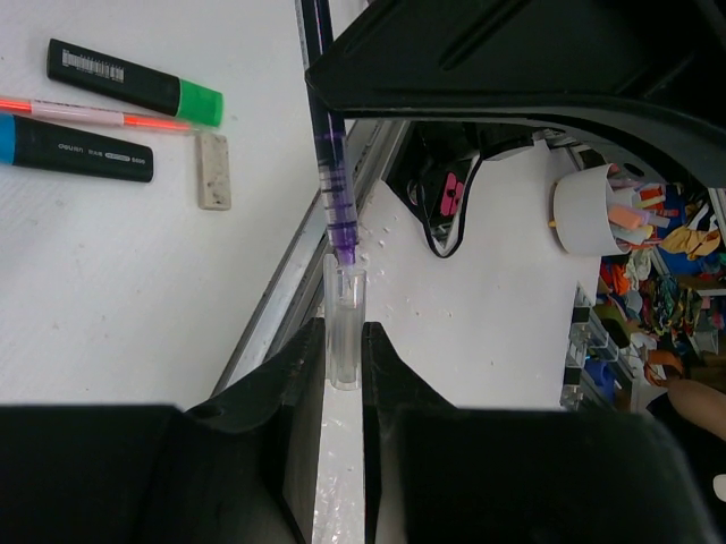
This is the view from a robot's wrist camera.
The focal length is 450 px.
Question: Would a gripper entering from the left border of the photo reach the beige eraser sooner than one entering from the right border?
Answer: yes

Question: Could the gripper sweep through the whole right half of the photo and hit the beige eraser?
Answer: no

